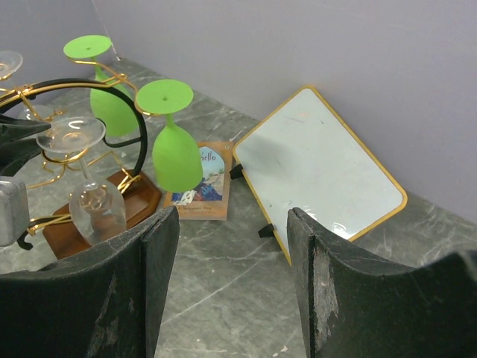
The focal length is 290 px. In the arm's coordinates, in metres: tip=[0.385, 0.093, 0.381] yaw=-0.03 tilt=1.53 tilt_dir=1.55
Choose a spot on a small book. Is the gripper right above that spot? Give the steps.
Small book: at (204, 203)
Going straight down, the gripper lands at: (249, 334)
Offset right in the image ≈ -0.087 m
Offset up in the image ≈ 0.231 m
Image right, in the arm's axes = (cos(yaw), sin(yaw)) = (cos(-0.03), sin(-0.03)) = (1.000, -0.030)
Image up, in the arm's axes = (-sin(yaw), cos(yaw)) = (0.030, 1.000)
Move = offset right · image right + offset up · image up = -0.087 · (1.000, -0.030) + 0.231 · (0.030, 1.000) = (-0.080, 0.234) m
Target = tip + move = (0.385, 0.093) + (-0.080, 0.234) = (0.305, 0.327) m
Distance to move = √((-0.080)² + 0.234²) = 0.247 m
Lined up (within 0.02 m)? 0.247 ≥ 0.02, so no
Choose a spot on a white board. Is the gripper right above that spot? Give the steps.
White board: at (303, 160)
Going straight down, the gripper lands at: (249, 334)
Offset right in the image ≈ 0.101 m
Offset up in the image ≈ 0.268 m
Image right, in the arm's axes = (cos(yaw), sin(yaw)) = (cos(-0.03), sin(-0.03)) = (1.000, -0.030)
Image up, in the arm's axes = (-sin(yaw), cos(yaw)) = (0.030, 1.000)
Move = offset right · image right + offset up · image up = 0.101 · (1.000, -0.030) + 0.268 · (0.030, 1.000) = (0.109, 0.265) m
Target = tip + move = (0.385, 0.093) + (0.109, 0.265) = (0.494, 0.358) m
Distance to move = √(0.109² + 0.265²) = 0.287 m
Lined up (within 0.02 m)? 0.287 ≥ 0.02, so no
